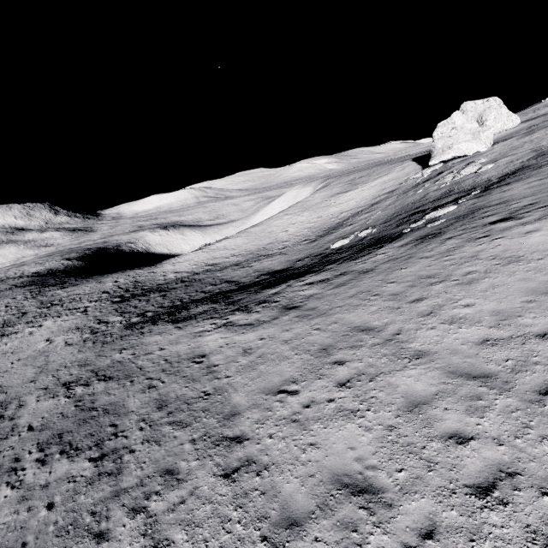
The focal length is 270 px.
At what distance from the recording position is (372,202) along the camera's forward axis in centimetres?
3981

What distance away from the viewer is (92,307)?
35.2 meters

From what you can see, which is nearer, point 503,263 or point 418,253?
point 503,263

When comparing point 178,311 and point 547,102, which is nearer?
point 178,311

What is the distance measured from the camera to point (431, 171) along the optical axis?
3778cm

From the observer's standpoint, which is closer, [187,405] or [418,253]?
[187,405]

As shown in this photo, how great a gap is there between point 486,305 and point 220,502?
1004cm

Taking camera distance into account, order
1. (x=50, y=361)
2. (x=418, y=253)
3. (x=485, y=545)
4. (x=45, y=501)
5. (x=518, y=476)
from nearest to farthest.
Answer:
(x=485, y=545) → (x=518, y=476) → (x=45, y=501) → (x=418, y=253) → (x=50, y=361)

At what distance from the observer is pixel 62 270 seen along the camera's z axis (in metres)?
74.6

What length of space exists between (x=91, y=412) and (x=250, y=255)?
32.1m

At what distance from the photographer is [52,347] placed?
82.5 ft

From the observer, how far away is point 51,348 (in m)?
25.0

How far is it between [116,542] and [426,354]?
990 cm

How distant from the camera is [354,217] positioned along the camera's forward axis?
124 ft

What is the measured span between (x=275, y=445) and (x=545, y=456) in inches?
234

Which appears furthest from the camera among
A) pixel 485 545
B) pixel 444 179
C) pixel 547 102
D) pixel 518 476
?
pixel 547 102

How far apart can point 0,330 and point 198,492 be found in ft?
140

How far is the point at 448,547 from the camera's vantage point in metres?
4.71

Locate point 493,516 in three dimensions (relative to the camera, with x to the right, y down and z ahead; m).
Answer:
(3.86, 4.27, 4.82)

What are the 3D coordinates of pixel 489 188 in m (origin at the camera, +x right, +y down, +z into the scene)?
(16.30, -6.45, 20.73)

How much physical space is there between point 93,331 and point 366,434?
90.7 ft

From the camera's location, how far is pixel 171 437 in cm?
975

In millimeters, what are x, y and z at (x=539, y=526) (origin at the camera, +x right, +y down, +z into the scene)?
(4374, 4149, 4508)
